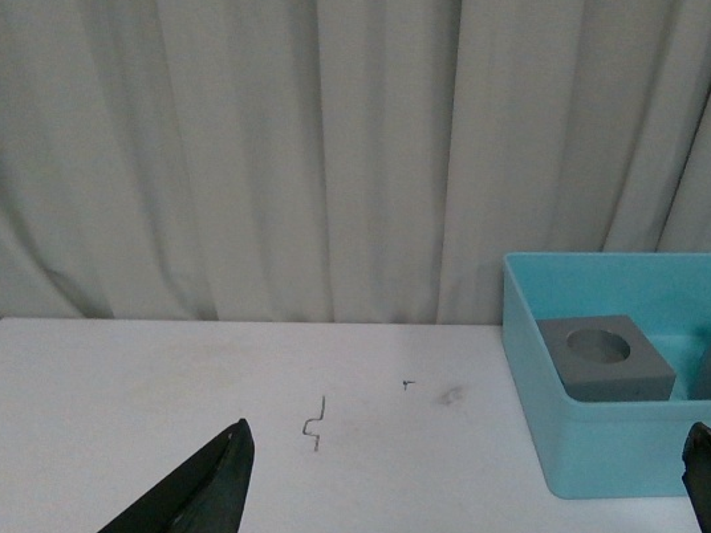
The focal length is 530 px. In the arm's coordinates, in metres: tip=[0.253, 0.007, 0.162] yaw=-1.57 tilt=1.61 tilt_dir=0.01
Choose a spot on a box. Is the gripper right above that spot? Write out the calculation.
Box: pixel (596, 448)
Spot straight below the gripper: below the picture
Offset right in the picture ≈ 0.126 m
Offset up in the picture ≈ 0.201 m
Picture right, in the arm's axes = (cos(yaw), sin(yaw)) = (cos(-1.57), sin(-1.57)) = (0.001, -1.000)
Picture up, in the arm's axes = (-sin(yaw), cos(yaw)) = (1.000, 0.001)
Move = offset right × picture right + offset up × picture up = 0.126 × (0.001, -1.000) + 0.201 × (1.000, 0.001) = (0.201, -0.126) m
Goal = tip + move = (0.253, 0.007) + (0.201, -0.126) = (0.454, -0.119) m
Length of the move = √(0.201² + (-0.126)²) = 0.237 m
Lined up (within 0.02 m)? 0.237 ≥ 0.02, so no
